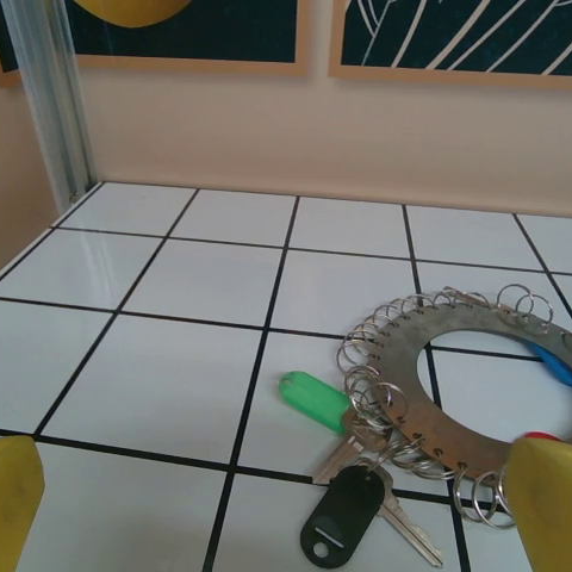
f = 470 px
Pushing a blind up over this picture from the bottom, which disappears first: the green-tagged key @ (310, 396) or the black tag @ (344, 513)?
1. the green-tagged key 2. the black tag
2
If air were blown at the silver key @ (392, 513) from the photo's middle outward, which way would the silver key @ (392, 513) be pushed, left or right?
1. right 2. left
1
